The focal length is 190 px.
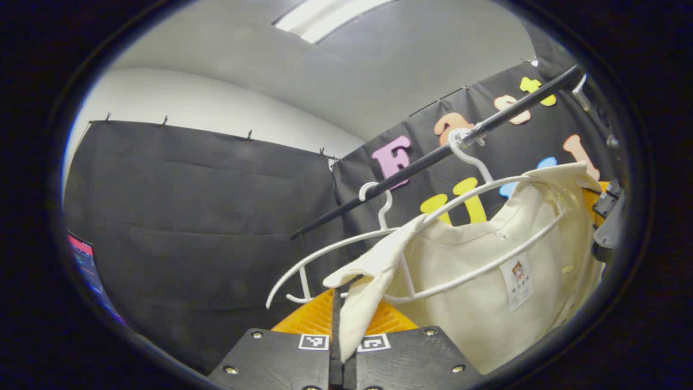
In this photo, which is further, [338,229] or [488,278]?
[338,229]

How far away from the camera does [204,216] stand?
662 millimetres

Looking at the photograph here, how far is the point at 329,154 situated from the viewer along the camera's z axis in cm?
156.7

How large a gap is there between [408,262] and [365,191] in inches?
6.73

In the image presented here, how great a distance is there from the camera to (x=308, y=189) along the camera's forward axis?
1149 mm

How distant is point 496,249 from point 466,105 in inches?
41.22

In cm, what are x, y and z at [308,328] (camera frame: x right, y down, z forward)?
(-2.0, 8.0, 7.5)

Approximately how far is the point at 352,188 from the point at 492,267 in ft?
3.501

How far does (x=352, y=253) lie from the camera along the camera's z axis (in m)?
1.017

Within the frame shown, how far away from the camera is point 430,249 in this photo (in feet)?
0.589

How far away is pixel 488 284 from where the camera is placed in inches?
5.55

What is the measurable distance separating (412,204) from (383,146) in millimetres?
466

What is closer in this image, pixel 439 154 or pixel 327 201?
pixel 439 154

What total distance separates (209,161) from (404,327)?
1085 millimetres

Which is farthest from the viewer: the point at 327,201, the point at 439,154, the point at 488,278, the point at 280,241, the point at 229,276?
the point at 327,201

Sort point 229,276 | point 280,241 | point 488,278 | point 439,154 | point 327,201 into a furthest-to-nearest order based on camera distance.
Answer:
point 327,201 → point 280,241 → point 229,276 → point 439,154 → point 488,278

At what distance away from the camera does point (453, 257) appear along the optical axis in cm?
17.1

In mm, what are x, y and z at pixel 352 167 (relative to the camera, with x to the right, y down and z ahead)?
(43, -209, 1268)

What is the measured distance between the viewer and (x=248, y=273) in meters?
0.676

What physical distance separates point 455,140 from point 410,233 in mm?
163

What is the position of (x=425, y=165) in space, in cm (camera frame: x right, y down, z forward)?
(11.8, -4.9, 26.1)

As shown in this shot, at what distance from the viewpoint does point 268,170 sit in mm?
1034

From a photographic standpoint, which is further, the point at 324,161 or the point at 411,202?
the point at 324,161
